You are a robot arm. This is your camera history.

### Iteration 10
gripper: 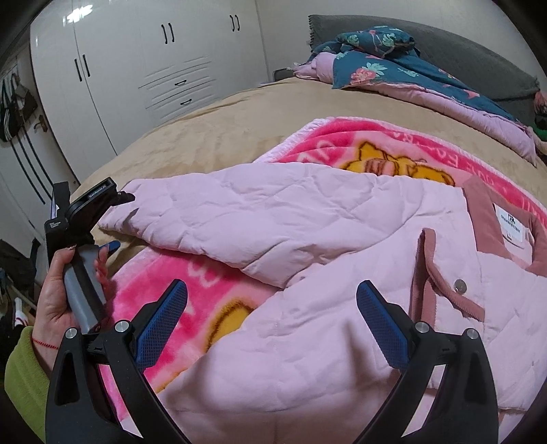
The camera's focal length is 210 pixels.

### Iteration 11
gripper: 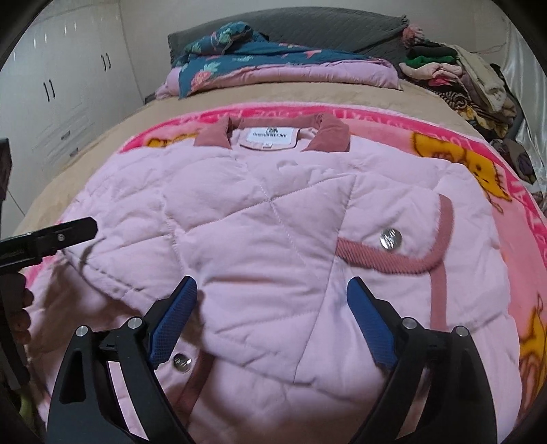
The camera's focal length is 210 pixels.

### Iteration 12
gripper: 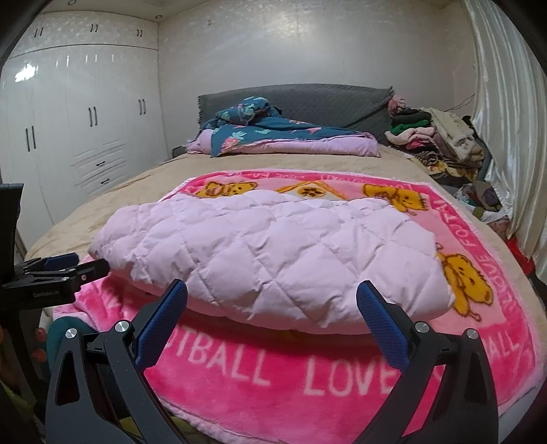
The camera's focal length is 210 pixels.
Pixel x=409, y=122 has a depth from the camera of 1379 millimetres.
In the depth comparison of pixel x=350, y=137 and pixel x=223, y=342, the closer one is pixel x=223, y=342.
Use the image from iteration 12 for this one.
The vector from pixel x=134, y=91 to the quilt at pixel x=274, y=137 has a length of 2094 millimetres.
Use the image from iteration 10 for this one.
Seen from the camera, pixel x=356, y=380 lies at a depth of 110 millimetres.
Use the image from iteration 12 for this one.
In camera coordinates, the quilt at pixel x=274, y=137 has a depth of 1410 millimetres.
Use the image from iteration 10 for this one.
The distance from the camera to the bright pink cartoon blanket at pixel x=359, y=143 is 374 millimetres.
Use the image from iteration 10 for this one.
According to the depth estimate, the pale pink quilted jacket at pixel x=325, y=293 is 161 millimetres from the camera.
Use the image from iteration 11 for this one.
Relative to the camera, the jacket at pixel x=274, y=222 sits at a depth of 122 millimetres.
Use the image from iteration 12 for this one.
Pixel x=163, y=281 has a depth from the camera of 248 millimetres.
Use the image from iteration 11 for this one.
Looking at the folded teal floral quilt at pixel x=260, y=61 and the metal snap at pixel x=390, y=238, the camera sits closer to the metal snap.
